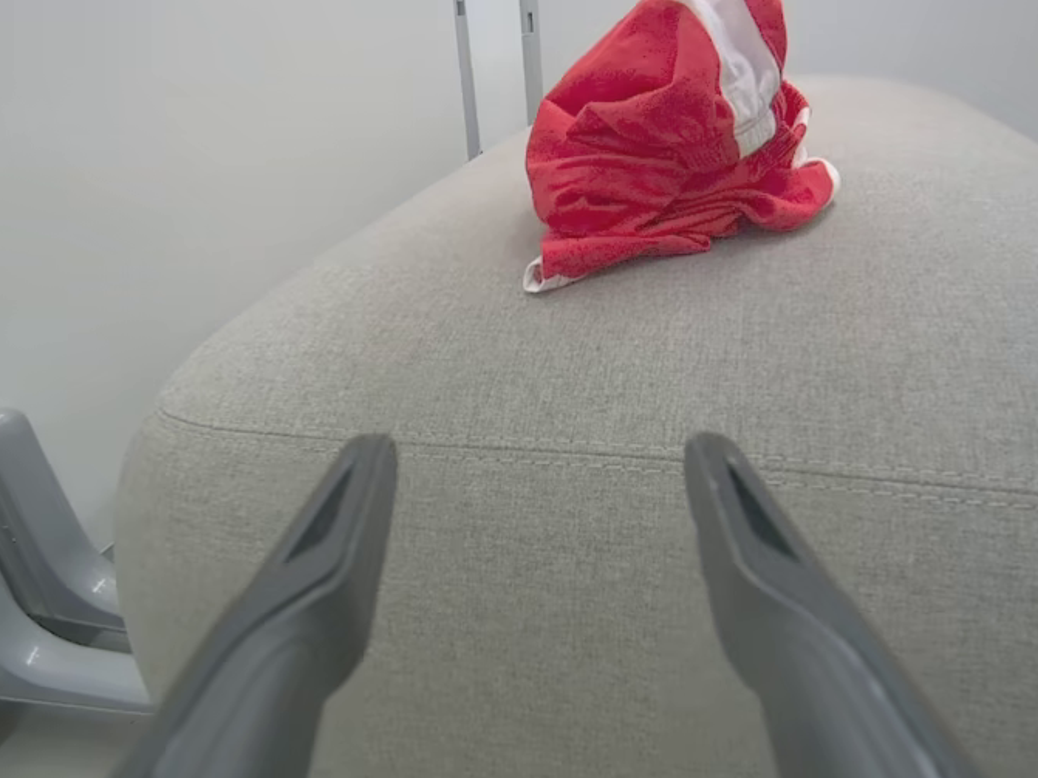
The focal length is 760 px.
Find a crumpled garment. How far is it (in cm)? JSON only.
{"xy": [670, 132], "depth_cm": 32.7}
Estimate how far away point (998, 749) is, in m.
0.24
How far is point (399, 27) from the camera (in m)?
1.14
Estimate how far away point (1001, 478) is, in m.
0.24
